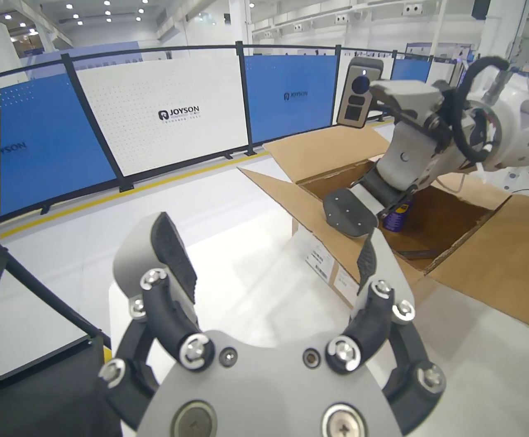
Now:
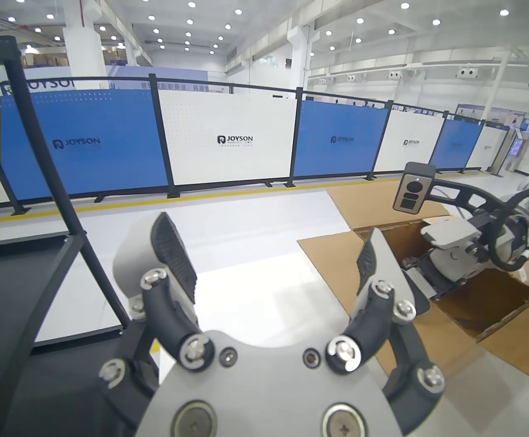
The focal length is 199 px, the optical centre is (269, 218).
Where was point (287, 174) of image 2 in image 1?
[246, 142]
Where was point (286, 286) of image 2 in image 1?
[242, 256]
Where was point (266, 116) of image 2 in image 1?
[208, 80]
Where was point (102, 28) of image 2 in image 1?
[8, 16]
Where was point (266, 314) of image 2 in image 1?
[224, 289]
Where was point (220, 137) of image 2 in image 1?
[161, 113]
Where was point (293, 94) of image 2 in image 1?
[235, 50]
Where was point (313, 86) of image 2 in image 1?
[259, 41]
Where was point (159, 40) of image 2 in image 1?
[75, 16]
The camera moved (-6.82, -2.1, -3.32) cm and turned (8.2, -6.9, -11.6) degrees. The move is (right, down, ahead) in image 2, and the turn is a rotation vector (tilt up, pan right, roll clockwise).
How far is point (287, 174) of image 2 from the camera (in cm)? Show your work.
In image 1: (246, 142)
Lens distortion: small
With the camera's turn undone = (246, 142) rotated by (-8.2, 6.9, 11.6) degrees = (283, 173)
Shift in x = 283 - 287 = -4 px, too small to triangulate
Depth by eye ~ 268.9 cm
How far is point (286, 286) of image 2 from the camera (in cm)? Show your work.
In image 1: (242, 256)
Lens distortion: small
With the camera's turn undone = (242, 256) rotated by (-8.2, 6.9, 11.6) degrees = (255, 282)
Shift in x = 255 - 286 = -31 px
Pixels from centre = 255 - 269 = -14 px
Depth = (focal length * move right - pixels from centre * move ahead) / shift = (199 * (-6.82) - (-14) * (-3.32)) / (-31) = (-1357.18 - 46.48) / (-31) = -1403.66 / (-31) = 45.3 cm
